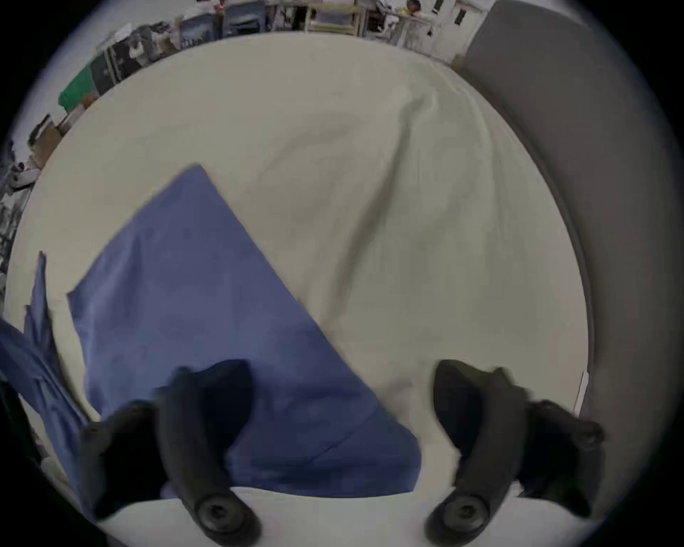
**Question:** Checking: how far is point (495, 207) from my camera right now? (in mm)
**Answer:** Approximately 135 mm

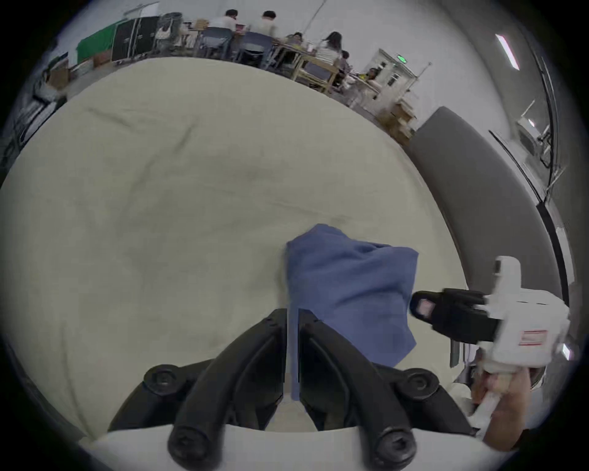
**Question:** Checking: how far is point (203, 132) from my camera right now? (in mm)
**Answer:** Approximately 269 mm

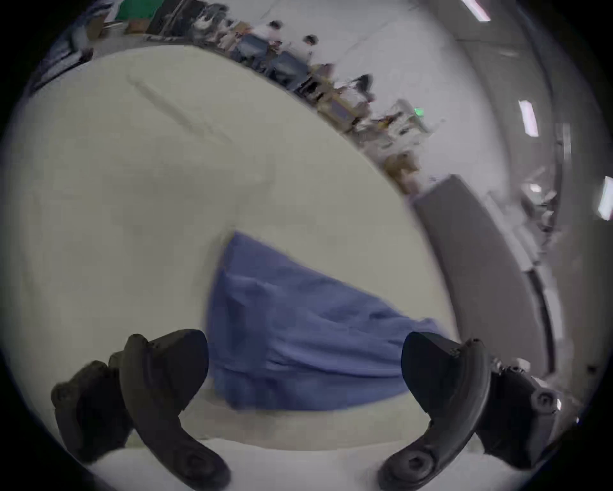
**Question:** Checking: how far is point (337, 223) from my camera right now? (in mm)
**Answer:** Approximately 336 mm

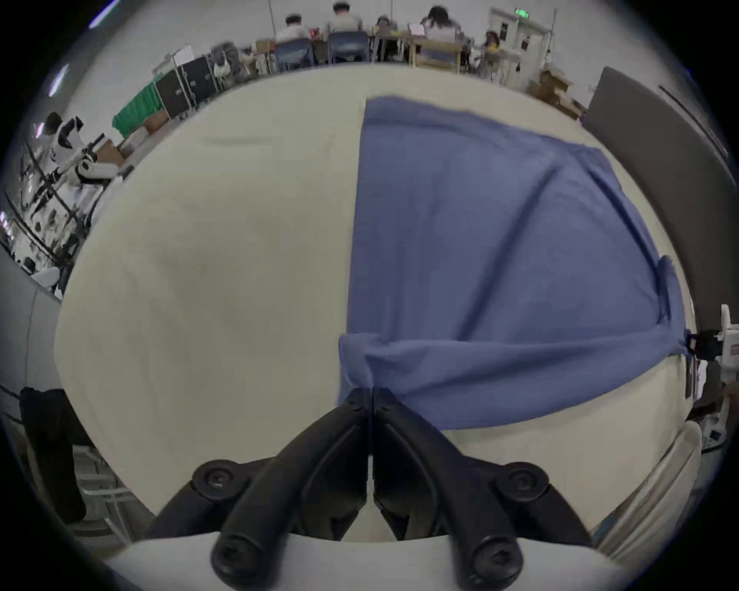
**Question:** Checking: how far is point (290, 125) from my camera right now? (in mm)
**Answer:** Approximately 292 mm

